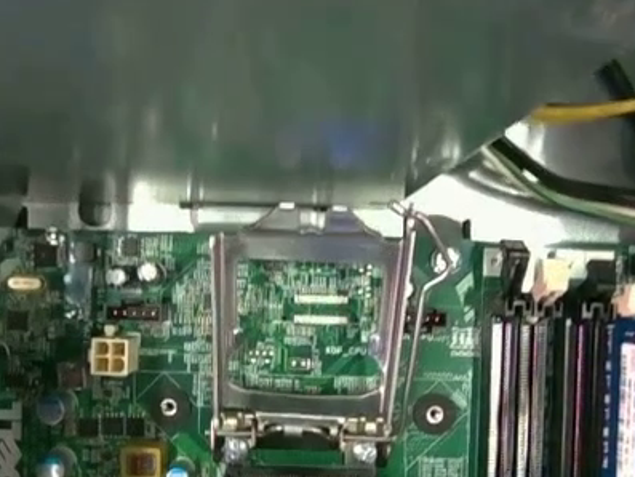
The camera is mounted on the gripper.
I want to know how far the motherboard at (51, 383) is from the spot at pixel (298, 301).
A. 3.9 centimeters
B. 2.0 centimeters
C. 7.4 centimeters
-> C
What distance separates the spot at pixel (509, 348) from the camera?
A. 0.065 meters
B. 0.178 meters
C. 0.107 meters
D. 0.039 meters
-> B
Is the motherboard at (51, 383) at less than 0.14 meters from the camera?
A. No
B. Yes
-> A
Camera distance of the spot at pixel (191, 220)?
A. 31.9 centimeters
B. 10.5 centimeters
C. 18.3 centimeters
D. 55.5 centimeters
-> C
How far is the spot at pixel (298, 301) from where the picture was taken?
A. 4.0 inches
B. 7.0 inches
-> B
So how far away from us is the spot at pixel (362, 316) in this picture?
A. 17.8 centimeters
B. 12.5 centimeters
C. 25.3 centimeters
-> A
